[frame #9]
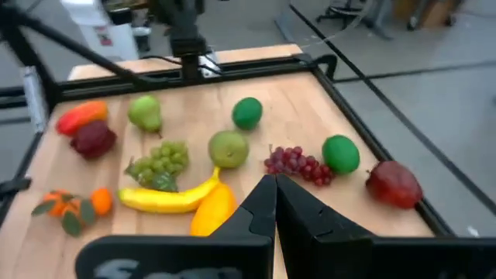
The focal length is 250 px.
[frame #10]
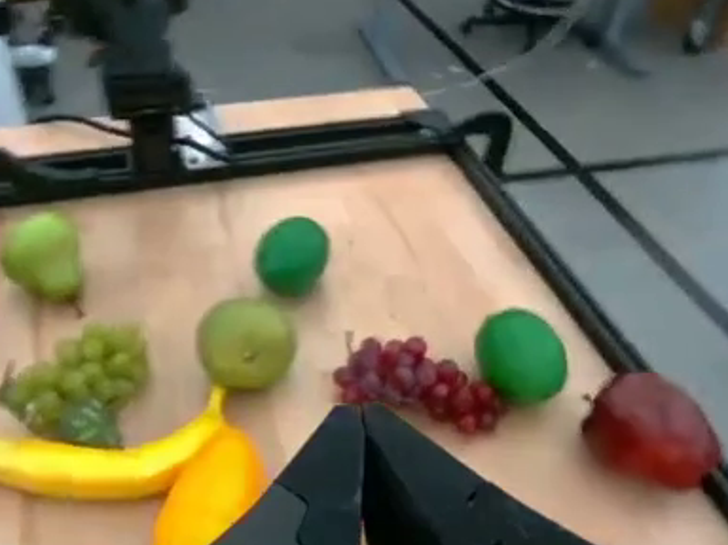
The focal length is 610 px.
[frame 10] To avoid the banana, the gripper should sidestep right.
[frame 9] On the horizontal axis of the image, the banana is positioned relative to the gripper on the left.
